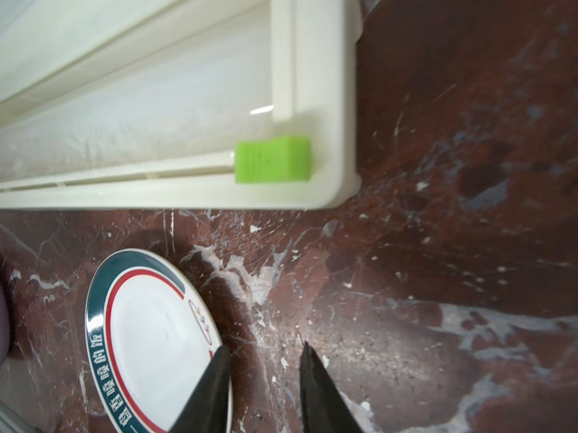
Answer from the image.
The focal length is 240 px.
- camera range to the spot at pixel (95, 283) (cm): 22
- dist the spot at pixel (434, 384) to the spot at pixel (495, 405) (cm): 2
- the spot at pixel (434, 384) observed depth (cm): 13
- camera distance the spot at pixel (176, 379) minus the spot at pixel (525, 33) (cm): 9
- direct distance the spot at pixel (81, 316)–the spot at pixel (490, 153) (cm): 39
